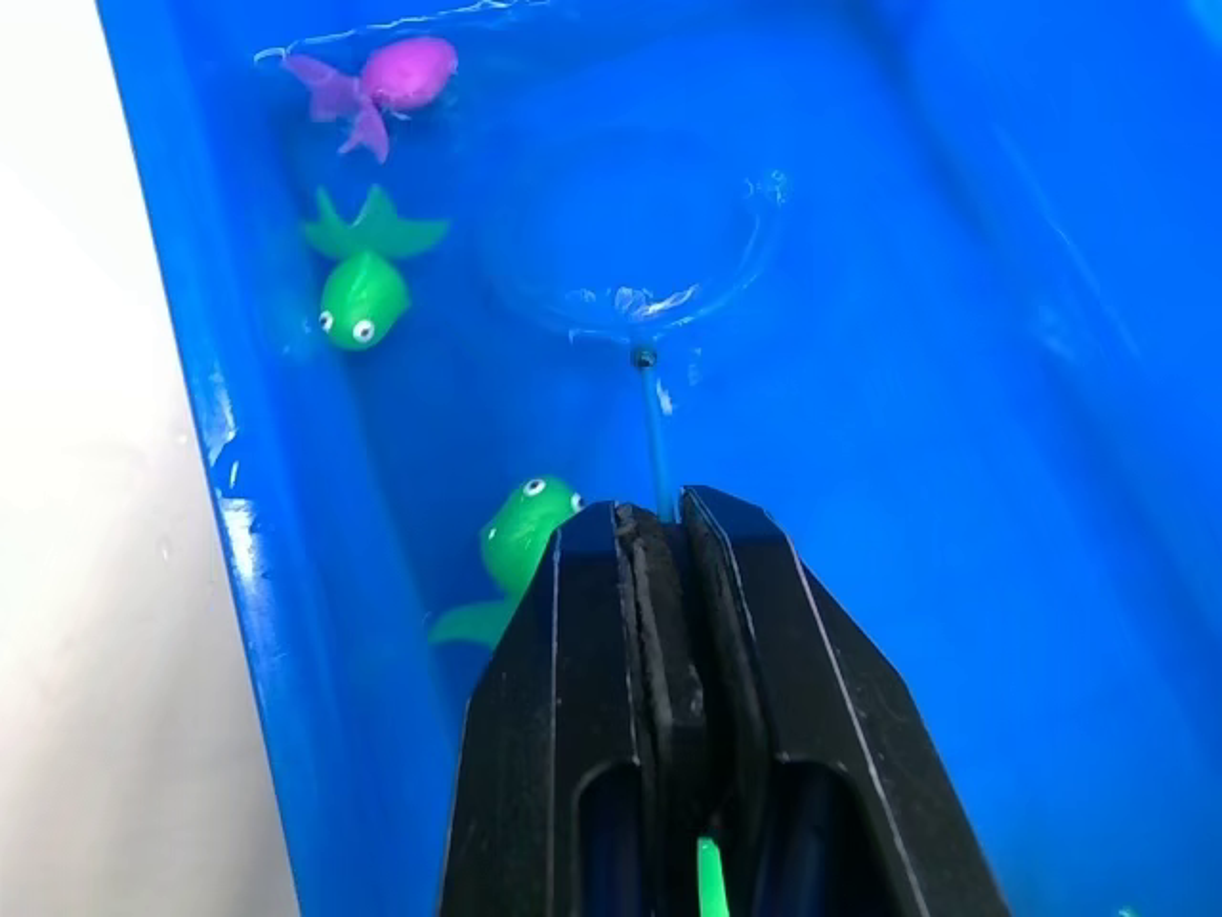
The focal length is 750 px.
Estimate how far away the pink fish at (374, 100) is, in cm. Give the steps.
Actual span: about 2.7 cm
Opposite edges: (369, 57), (383, 161)
Span in the image = sqrt((383 - 369)^2 + (161 - 57)^2) = 105 px
Depth = focal length * actual span / span in the image = 750 * 2.7 / 105 = 19.3 cm
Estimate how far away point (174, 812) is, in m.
0.154
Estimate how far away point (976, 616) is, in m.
0.158
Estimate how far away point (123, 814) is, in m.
0.154
